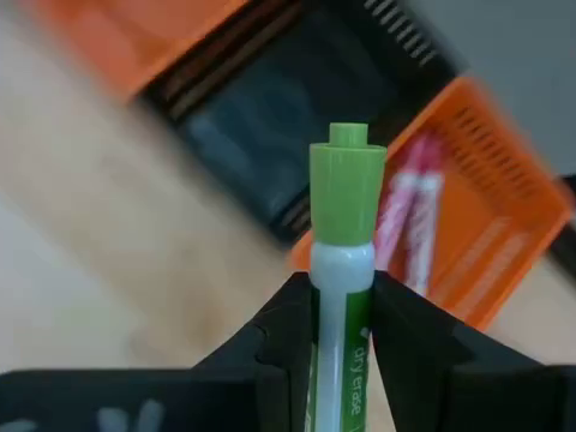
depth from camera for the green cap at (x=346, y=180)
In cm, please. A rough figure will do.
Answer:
9 centimeters
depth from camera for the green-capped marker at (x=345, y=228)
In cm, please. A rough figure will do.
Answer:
9 centimeters
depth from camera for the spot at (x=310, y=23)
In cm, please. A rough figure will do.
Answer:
26 centimeters
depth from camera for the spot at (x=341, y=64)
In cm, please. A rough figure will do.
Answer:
27 centimeters
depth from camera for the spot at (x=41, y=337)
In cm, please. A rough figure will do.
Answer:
22 centimeters
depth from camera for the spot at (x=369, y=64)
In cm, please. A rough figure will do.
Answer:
27 centimeters
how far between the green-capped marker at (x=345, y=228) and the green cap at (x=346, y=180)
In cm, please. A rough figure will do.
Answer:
1 centimeter
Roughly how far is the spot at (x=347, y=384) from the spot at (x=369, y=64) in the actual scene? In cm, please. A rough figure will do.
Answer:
23 centimeters
